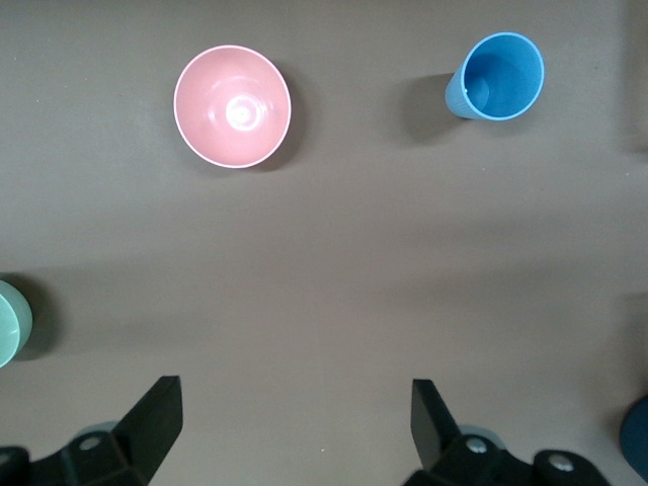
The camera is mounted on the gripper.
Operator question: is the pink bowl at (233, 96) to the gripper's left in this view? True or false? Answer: True.
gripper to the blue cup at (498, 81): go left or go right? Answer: Right.
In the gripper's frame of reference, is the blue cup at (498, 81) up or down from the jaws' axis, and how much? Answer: 8.6 inches up.
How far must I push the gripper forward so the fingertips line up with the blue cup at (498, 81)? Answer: Roughly 12.8 inches.
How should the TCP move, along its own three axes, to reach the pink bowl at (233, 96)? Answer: 4.0 inches left, 8.0 inches up, 13.6 inches forward.
